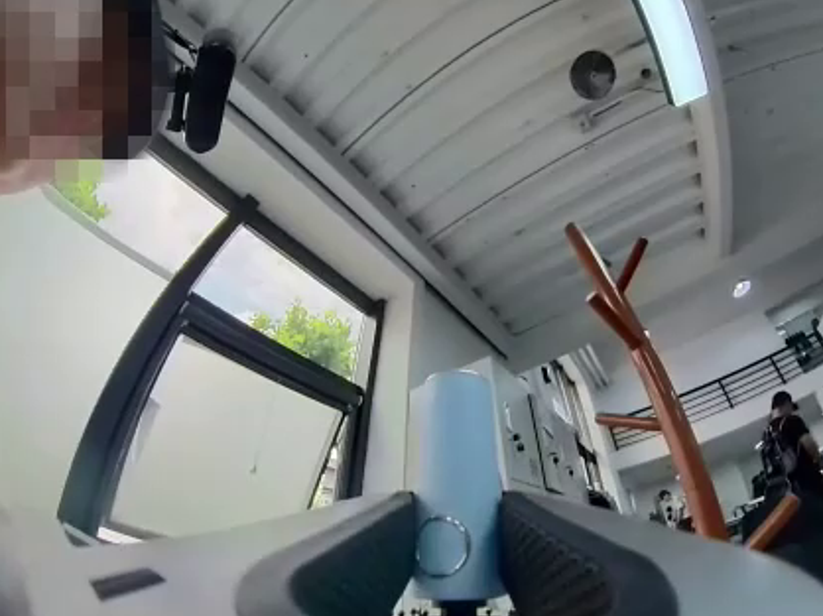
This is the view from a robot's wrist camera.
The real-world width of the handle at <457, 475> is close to 3.3 cm.
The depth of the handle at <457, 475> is 10.5 cm.
